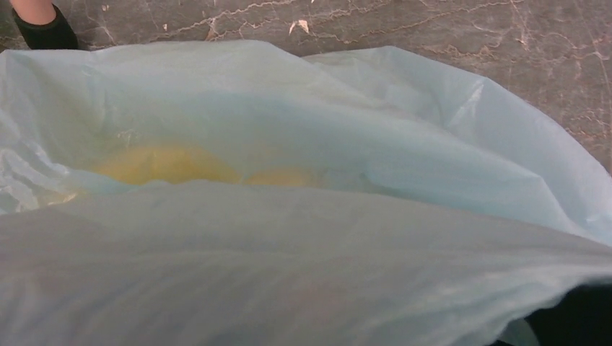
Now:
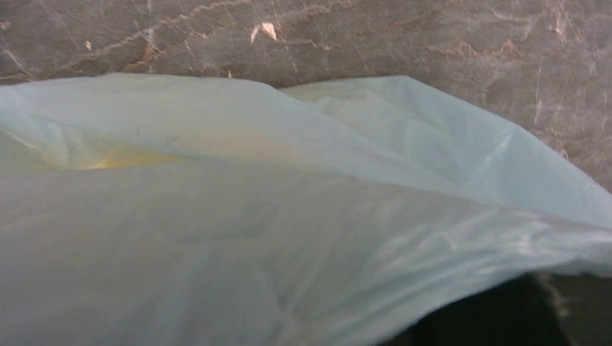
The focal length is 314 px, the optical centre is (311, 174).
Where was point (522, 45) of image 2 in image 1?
[495, 50]
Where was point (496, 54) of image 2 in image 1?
[476, 56]
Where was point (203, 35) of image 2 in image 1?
[253, 26]
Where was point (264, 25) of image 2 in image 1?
[300, 21]
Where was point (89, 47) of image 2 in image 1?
[165, 28]
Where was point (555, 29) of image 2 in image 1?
[520, 40]
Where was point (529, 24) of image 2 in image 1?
[500, 35]
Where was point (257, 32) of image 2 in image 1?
[294, 26]
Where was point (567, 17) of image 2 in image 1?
[529, 32]
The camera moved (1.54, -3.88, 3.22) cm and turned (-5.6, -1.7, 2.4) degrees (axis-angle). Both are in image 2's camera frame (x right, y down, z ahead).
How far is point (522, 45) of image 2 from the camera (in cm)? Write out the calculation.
Same point in image 1: (495, 50)
Lens distortion: small
Without the rotation = (495, 50) rotated by (5.6, 1.7, -2.4) degrees = (510, 2)
Parallax in y = 2 − 45 = -43 px
Pixels from centre = 2 − 174 = -172 px
Depth = (focal length × move down − pixels from centre × move ahead) ÷ parallax = (314 × (-3.88) − (-172) × 3.22) ÷ (-43) = (-1218.32 − (-553.84)) ÷ (-43) = -664.48 ÷ (-43) = 15.5 cm
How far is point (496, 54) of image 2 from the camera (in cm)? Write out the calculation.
Same point in image 1: (476, 56)
Lens distortion: small
Without the rotation = (476, 56) rotated by (5.6, 1.7, -2.4) degrees = (490, 10)
Parallax in y = 10 − 54 = -44 px
Pixels from centre = 10 − 174 = -164 px
Depth = (focal length × move down − pixels from centre × move ahead) ÷ parallax = (314 × (-3.88) − (-164) × 3.22) ÷ (-44) = (-1218.32 − (-528.08)) ÷ (-44) = -690.24 ÷ (-44) = 15.7 cm
